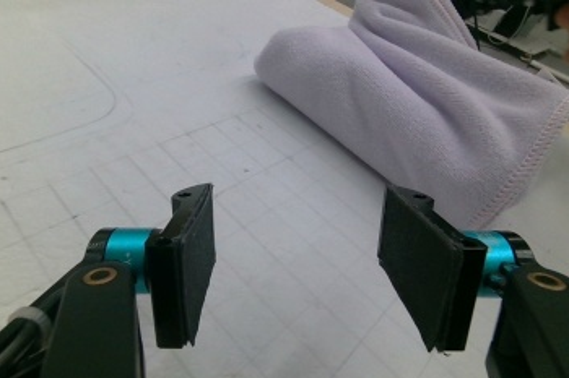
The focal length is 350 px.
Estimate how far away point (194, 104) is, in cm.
23.3
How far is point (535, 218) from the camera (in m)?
0.230
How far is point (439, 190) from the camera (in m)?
0.189
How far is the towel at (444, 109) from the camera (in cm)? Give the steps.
Physical size ≈ 15.1 cm
Edges: (333, 28), (534, 174)
Size in the image = √((534 − 333)² + (174 − 28)²) = 248 px
Distance from the camera = focal length × physical size / size in the image = 350 × 15.1 / 248 = 21.3 cm
